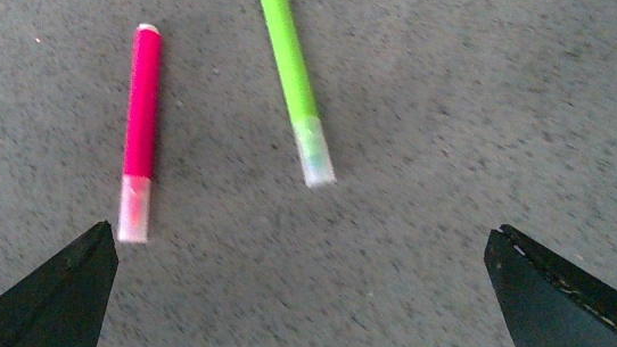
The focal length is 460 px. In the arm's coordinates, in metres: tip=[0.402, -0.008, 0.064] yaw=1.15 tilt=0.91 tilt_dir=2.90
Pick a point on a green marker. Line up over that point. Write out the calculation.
Green marker: pixel (317, 166)
Where the gripper would land: (331, 277)
Error right in the image: about -0.004 m
Error up in the image: about 0.056 m
Image right, in the arm's axes = (cos(yaw), sin(yaw)) = (cos(1.15), sin(1.15)) = (0.408, 0.913)
Image up, in the arm's axes = (-sin(yaw), cos(yaw)) = (-0.913, 0.408)
Move = error right * image right + error up * image up = -0.004 * (0.408, 0.913) + 0.056 * (-0.913, 0.408) = (-0.053, 0.019) m
Goal = tip + move = (0.402, -0.008) + (-0.053, 0.019) = (0.349, 0.011) m
Distance to move = sqrt((-0.053)^2 + 0.019^2) = 0.056 m
Lined up already (within 0.02 m)? 0.056 >= 0.02, so no
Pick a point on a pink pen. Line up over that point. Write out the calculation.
Pink pen: pixel (147, 39)
Where the gripper would land: (331, 277)
Error right in the image: about -0.105 m
Error up in the image: about 0.141 m
Image right, in the arm's axes = (cos(yaw), sin(yaw)) = (cos(1.15), sin(1.15)) = (0.408, 0.913)
Image up, in the arm's axes = (-sin(yaw), cos(yaw)) = (-0.913, 0.408)
Move = error right * image right + error up * image up = -0.105 * (0.408, 0.913) + 0.141 * (-0.913, 0.408) = (-0.172, -0.038) m
Goal = tip + move = (0.402, -0.008) + (-0.172, -0.038) = (0.230, -0.046) m
Distance to move = sqrt((-0.172)^2 + (-0.038)^2) = 0.176 m
Lined up already (within 0.02 m)? 0.176 >= 0.02, so no
